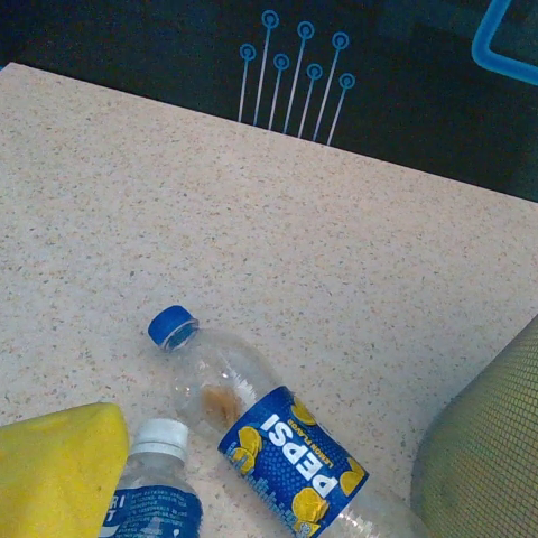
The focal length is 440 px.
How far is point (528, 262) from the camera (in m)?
0.50
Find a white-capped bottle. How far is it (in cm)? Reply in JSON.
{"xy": [156, 503], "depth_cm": 21.6}
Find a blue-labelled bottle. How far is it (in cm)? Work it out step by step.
Pixel: (230, 397)
Opposite edges: (241, 475), (307, 411)
Size in the image = sqrt((307 - 241)^2 + (475 - 411)^2) = 92 px
True size: about 5.3 cm
Distance = focal length * true size / size in the image = 440 * 5.3 / 92 = 25.3 cm
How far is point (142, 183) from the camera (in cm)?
42.4
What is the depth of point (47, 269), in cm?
34.3
